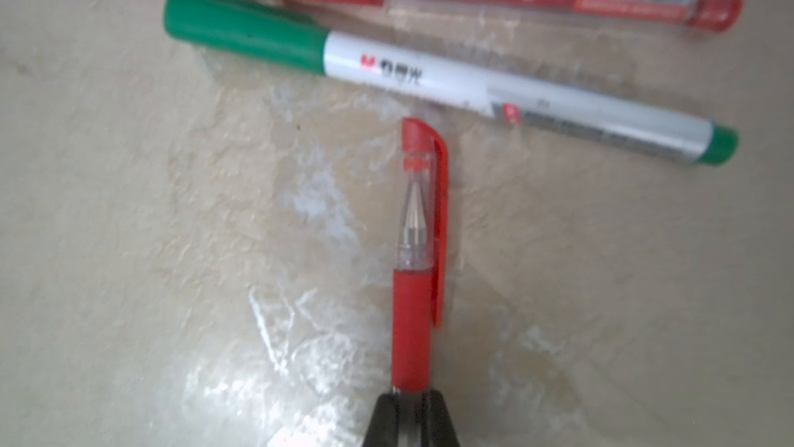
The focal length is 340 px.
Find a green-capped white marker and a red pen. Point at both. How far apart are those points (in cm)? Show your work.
Green-capped white marker: pixel (256, 31), depth ≈ 8.2 cm
Red pen: pixel (422, 243), depth ≈ 9.1 cm
Difference in the image plane ≈ 6.4 cm
Depth difference = 9.1 − 8.2 = 0.9 cm
Distance = √(difference in the image plane² + depth difference²) = √(6.4² + 0.9²) = 6.5 cm
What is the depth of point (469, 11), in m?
0.09
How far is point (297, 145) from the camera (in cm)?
9.4
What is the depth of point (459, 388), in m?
0.10
